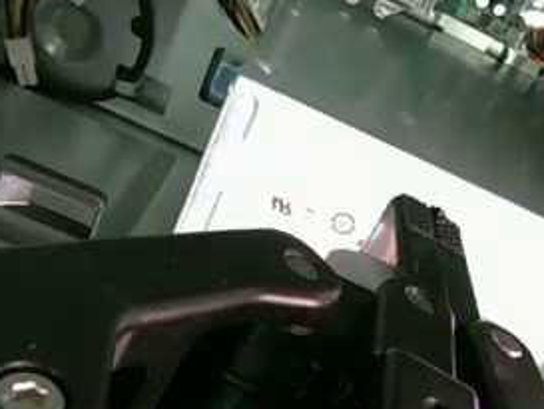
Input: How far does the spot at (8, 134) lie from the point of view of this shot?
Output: 32.6 cm
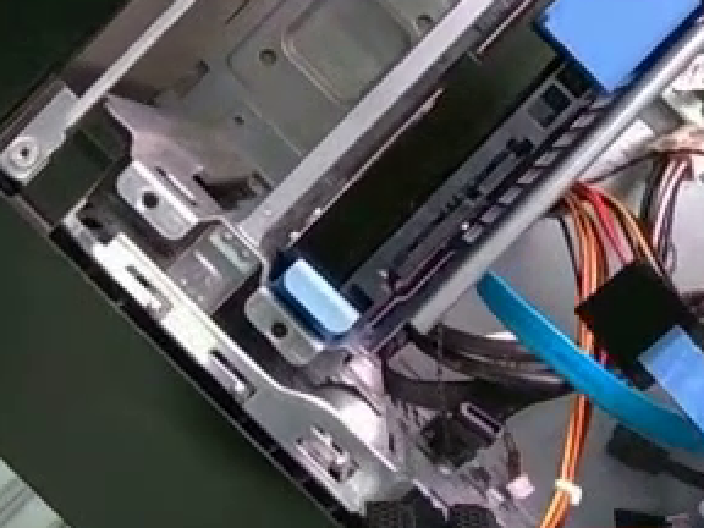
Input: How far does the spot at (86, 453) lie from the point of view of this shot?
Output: 18.3 cm
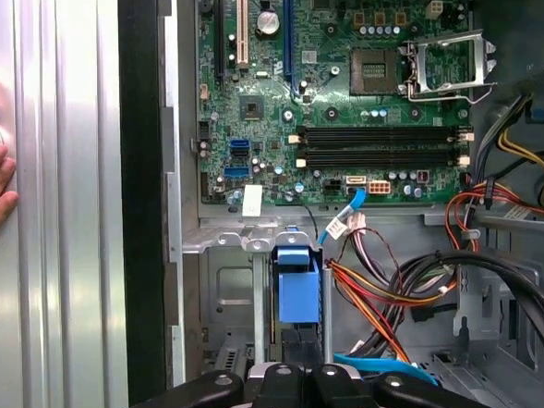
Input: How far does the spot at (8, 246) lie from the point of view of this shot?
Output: 35.0 cm
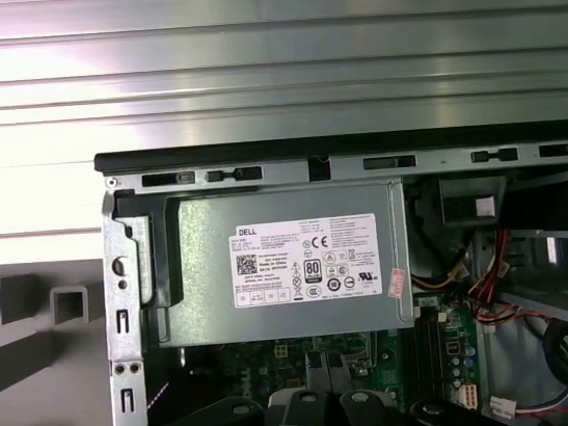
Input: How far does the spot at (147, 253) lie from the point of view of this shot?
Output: 20.3 cm
